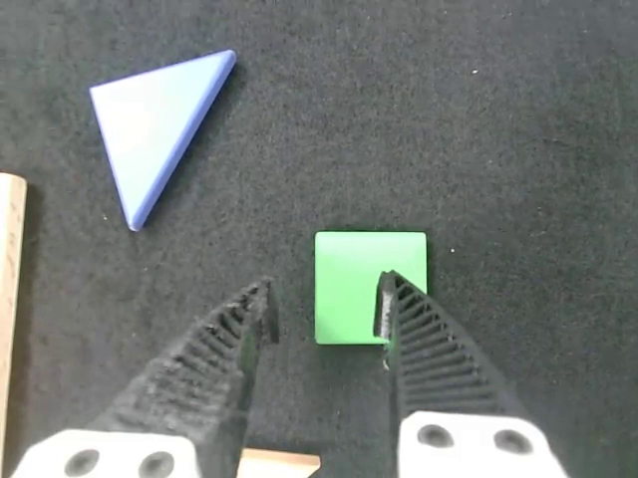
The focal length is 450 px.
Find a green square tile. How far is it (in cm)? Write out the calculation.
Location: (370, 269)
Edges: (370, 231), (370, 344)
Apparent span = 344 - 231 = 113 px
Actual span ≈ 3.6 cm
Distance from the camera = focal length · actual span / apparent span = 450 · 3.6 / 113 = 14.3 cm
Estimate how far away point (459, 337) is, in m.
0.10
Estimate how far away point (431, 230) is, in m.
0.15
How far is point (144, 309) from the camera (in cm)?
15.0
